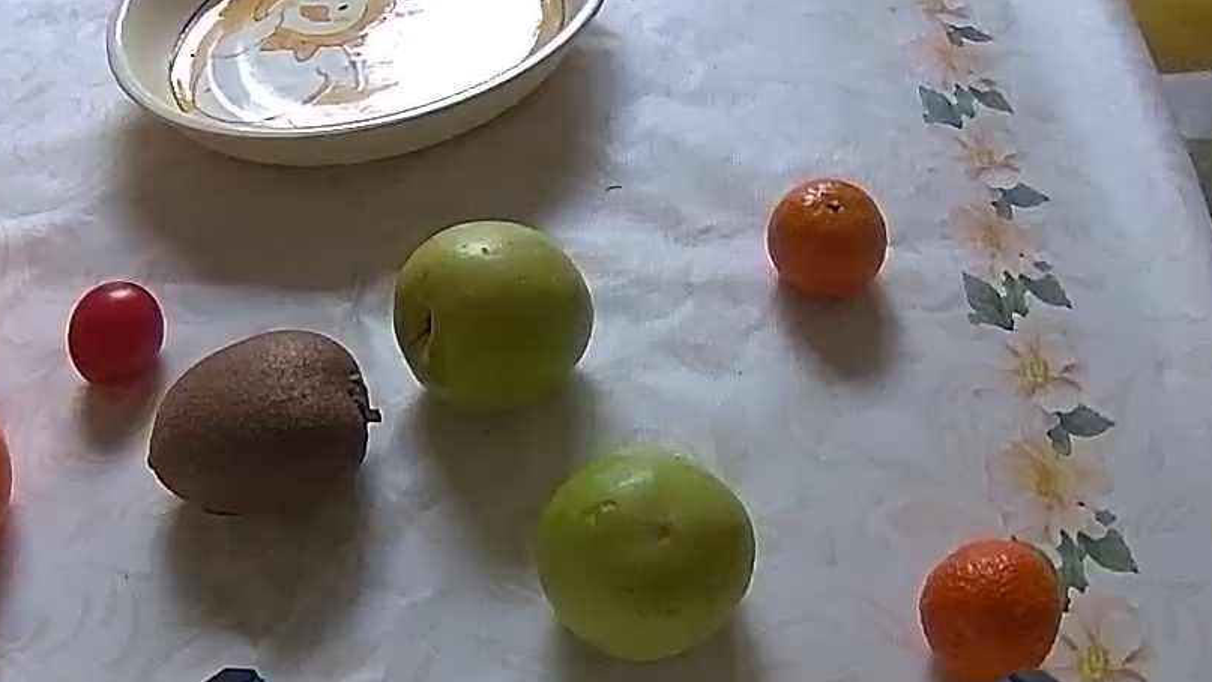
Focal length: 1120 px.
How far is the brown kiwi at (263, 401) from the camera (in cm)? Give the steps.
Real size ≈ 4.9 cm
Edge pixels: (263, 332), (263, 516)
Size in pixels = 516 − 332 = 184 px
Distance = focal length × real size ÷ size in pixels = 1120 × 4.9 ÷ 184 = 29.8 cm
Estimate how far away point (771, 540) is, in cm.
29.9
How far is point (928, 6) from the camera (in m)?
0.444
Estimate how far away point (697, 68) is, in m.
0.417
